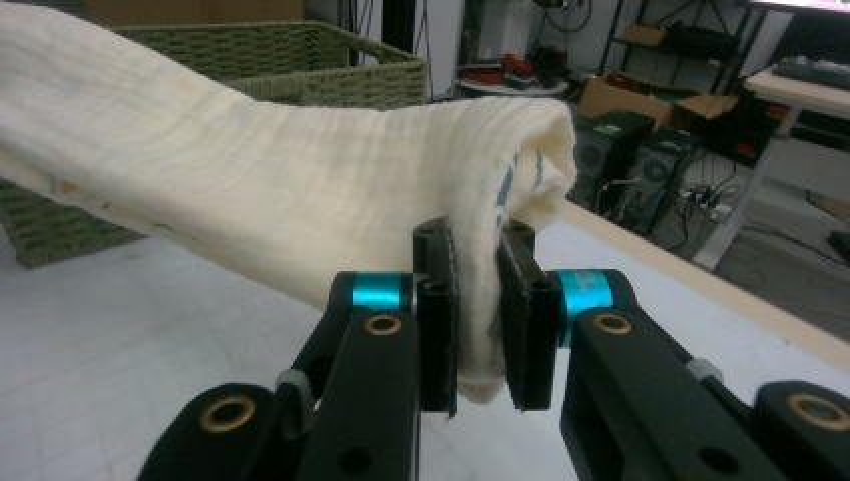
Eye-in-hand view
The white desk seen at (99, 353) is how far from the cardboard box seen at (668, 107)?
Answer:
259.7 centimeters
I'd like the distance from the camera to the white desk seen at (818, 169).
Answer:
143.4 centimeters
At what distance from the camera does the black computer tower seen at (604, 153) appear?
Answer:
157.5 centimeters
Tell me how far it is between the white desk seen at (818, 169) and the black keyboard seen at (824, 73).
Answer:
38.9 centimeters
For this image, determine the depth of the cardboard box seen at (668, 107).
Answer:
226.3 centimeters
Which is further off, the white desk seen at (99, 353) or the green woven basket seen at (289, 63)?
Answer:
the green woven basket
